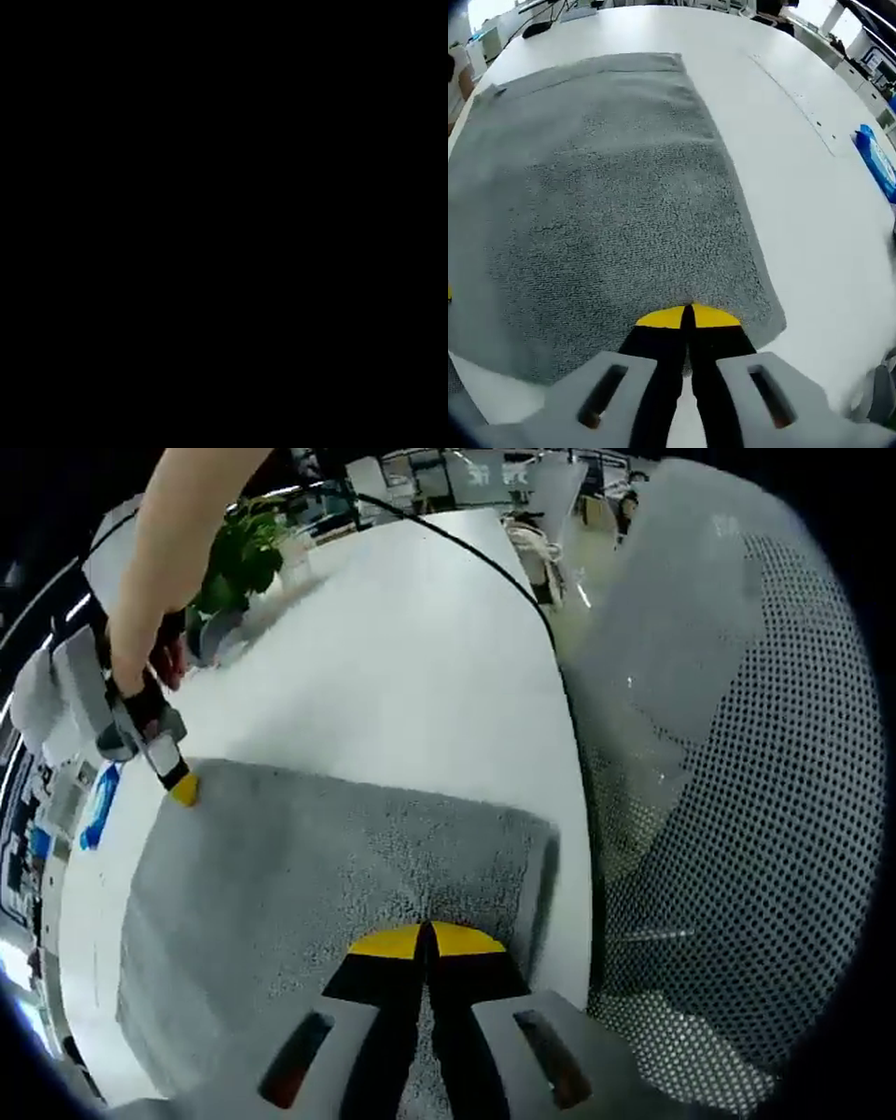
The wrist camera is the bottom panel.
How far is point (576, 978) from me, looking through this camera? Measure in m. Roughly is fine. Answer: 0.10
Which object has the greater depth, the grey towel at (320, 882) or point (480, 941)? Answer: grey towel at (320, 882)
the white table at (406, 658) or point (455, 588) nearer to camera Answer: white table at (406, 658)
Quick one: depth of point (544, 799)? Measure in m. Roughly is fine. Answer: 0.14
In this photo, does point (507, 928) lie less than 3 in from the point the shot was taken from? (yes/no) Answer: No.
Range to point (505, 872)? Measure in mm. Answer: 122
